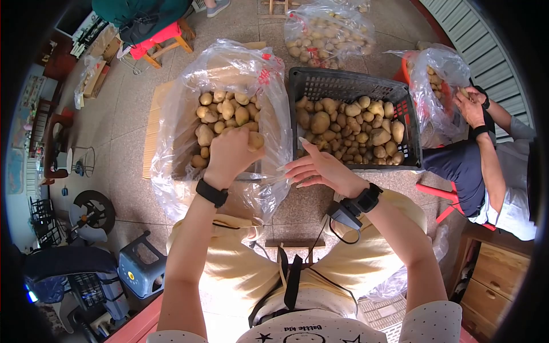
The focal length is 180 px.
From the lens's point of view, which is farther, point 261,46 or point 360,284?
point 261,46

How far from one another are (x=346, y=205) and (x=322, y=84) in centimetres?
48.6

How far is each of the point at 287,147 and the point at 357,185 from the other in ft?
0.83

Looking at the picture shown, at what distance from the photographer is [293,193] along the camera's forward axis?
781mm

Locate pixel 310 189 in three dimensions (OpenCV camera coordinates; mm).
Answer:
(166, 41, 779)

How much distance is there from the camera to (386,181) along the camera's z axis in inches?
29.19

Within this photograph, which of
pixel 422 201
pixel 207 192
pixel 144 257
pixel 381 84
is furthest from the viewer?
pixel 144 257

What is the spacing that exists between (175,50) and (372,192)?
4.412 ft

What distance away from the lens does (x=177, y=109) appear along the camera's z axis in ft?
1.61

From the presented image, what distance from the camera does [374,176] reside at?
74.3 cm

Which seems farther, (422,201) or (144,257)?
(144,257)

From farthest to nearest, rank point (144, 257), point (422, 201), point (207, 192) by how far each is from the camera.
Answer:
point (144, 257) > point (422, 201) > point (207, 192)

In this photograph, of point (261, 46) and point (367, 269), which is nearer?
point (367, 269)

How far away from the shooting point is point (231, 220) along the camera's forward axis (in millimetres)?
479

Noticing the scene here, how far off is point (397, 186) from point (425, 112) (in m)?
0.41

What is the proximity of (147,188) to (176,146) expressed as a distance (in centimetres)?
54.8

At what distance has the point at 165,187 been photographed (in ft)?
1.72

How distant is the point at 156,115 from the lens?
50.2 centimetres

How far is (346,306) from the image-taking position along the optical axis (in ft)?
1.16

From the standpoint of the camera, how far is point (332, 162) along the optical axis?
0.29 m

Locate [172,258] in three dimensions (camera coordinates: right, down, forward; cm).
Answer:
(-17.4, 13.4, 24.6)

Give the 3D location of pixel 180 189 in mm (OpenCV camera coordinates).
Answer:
(-284, 26, 485)

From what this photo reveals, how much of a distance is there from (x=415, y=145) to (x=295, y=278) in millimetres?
609
